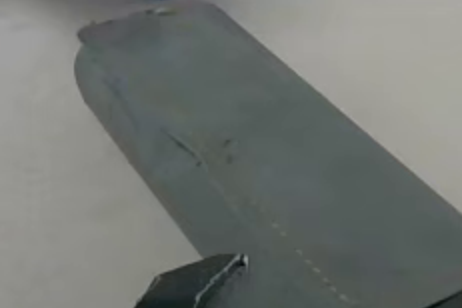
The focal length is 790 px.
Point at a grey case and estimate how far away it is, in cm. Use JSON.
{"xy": [381, 291], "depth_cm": 16.4}
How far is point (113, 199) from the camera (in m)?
0.23
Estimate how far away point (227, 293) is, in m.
0.09
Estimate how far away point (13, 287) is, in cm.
20.0
